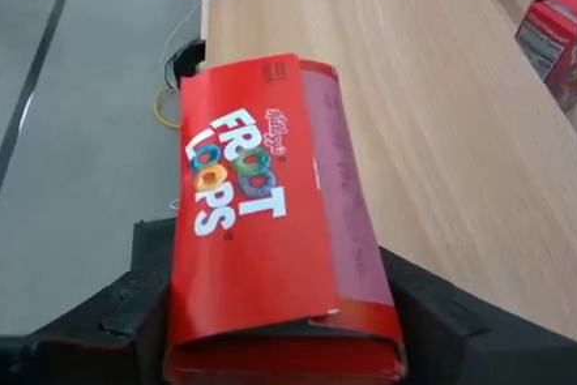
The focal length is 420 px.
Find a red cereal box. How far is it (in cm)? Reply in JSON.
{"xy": [286, 333], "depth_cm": 7.0}
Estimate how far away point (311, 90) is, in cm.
9.3
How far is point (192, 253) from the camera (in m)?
0.077
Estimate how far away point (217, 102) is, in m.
0.094
